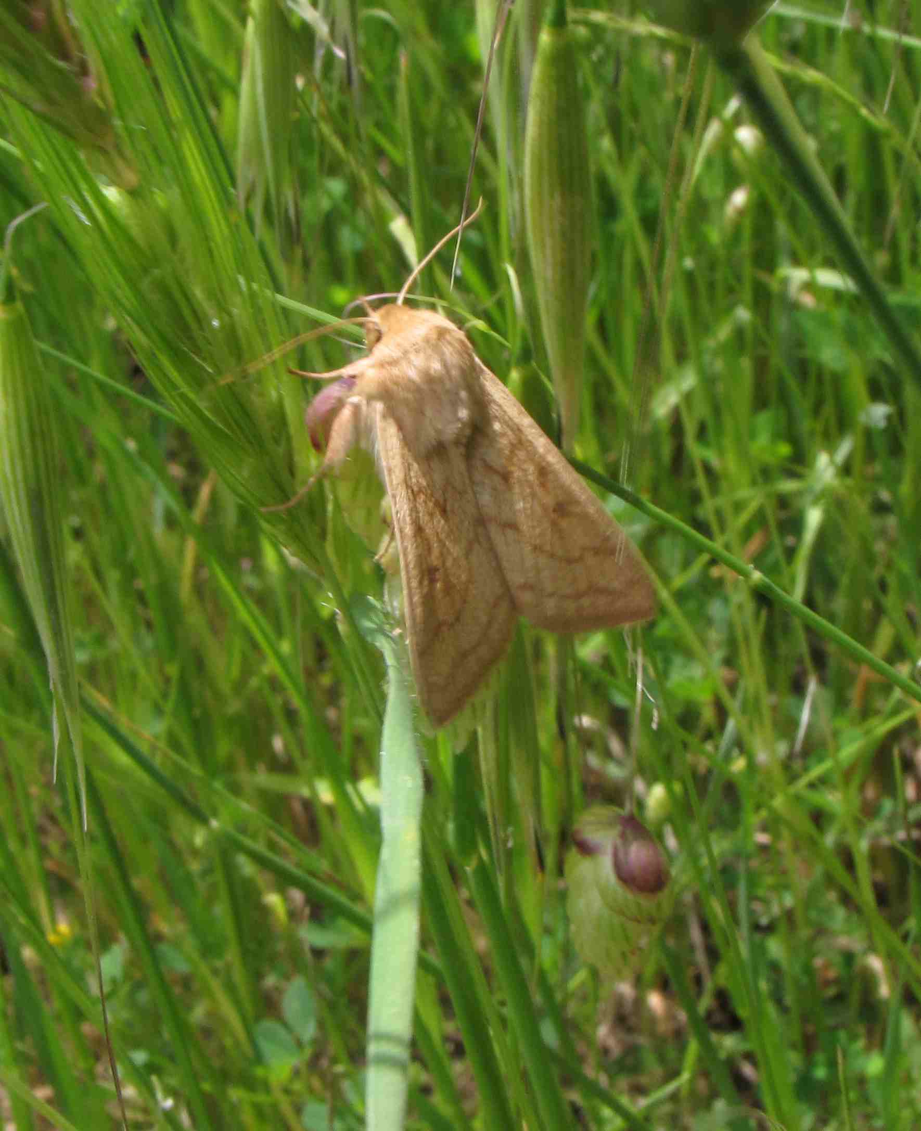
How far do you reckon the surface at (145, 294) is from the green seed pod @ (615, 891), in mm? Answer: 44 mm.
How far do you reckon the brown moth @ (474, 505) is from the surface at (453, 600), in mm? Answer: 10 mm.
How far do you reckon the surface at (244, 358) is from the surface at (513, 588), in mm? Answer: 20 mm.
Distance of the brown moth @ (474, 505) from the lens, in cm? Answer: 9.6 cm.
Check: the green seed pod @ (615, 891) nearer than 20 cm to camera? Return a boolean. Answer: True
